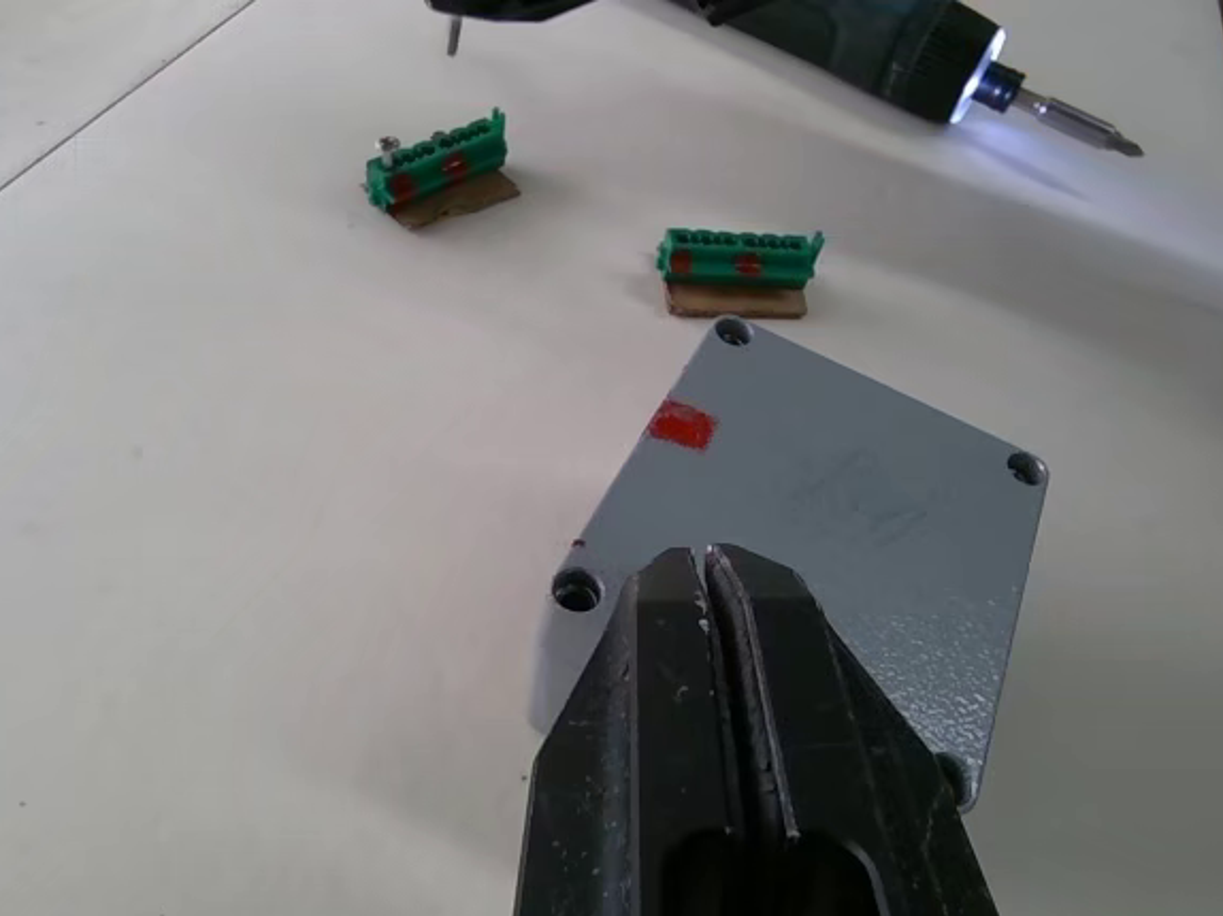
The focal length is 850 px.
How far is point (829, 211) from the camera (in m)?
0.292
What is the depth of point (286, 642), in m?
0.178
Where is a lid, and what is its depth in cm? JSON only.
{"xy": [834, 491], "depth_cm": 14.6}
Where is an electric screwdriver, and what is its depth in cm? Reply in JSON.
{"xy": [855, 43], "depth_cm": 31.9}
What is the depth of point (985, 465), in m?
0.154
